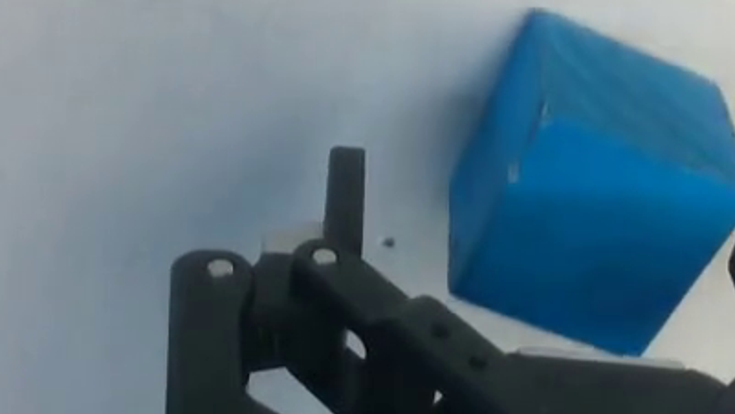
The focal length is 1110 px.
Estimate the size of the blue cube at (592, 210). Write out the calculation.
True size ~ 6.8 cm
Endpoints: (542, 327), (657, 59)
Size in pixels = sqrt((657 - 542)**2 + (327 - 59)**2) = 292 px
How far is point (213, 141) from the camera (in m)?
0.281
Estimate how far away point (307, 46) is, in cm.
26.4
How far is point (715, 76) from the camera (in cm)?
26.6
